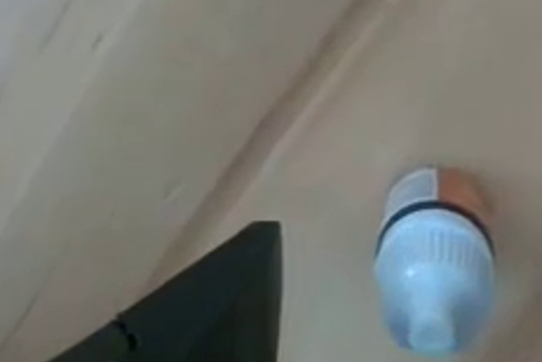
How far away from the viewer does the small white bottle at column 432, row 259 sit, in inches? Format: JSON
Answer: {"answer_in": 4.4}
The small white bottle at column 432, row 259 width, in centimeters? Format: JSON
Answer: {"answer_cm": 1.8}
